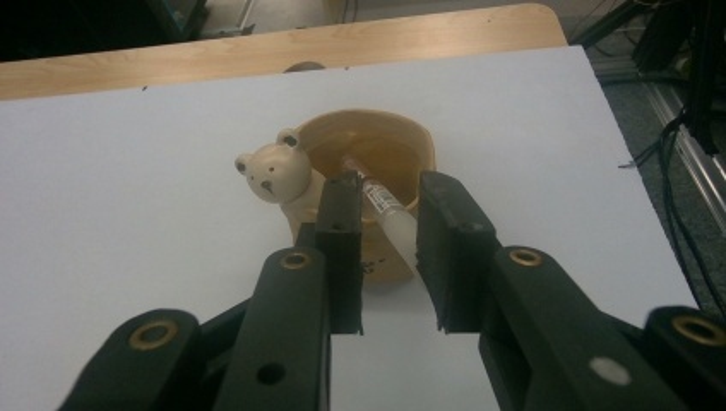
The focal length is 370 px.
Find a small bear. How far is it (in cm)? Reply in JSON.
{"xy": [286, 182], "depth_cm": 15.2}
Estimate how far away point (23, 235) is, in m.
0.284
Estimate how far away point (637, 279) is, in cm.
20.3
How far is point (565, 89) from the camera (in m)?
0.284
